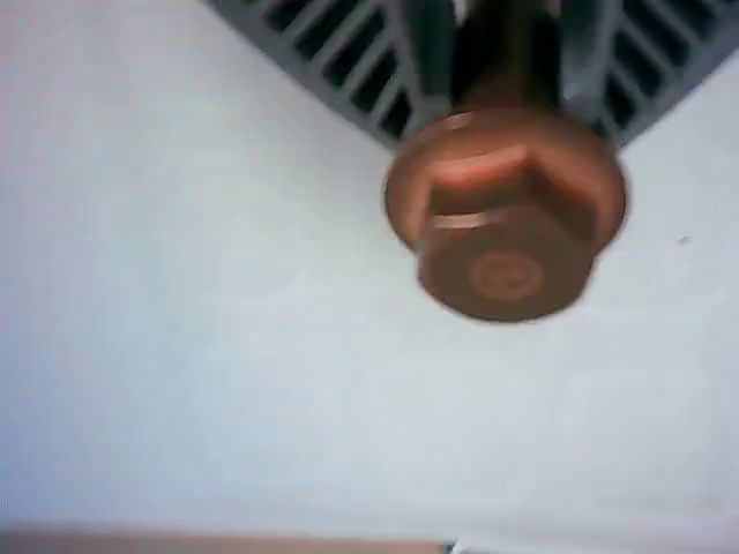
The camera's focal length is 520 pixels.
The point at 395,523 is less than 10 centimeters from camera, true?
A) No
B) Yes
A

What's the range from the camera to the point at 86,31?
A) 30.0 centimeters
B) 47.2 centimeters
A

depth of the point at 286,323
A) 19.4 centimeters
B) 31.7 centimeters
B

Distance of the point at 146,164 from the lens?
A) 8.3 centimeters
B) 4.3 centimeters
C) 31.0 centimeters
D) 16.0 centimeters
C

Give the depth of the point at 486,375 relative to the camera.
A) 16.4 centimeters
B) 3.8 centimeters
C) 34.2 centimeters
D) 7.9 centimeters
C

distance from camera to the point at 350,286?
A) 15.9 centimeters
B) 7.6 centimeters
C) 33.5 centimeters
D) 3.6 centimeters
C

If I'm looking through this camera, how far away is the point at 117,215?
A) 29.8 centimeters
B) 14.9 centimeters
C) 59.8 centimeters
A

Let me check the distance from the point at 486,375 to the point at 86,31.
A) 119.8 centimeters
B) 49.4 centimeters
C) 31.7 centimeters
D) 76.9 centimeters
C

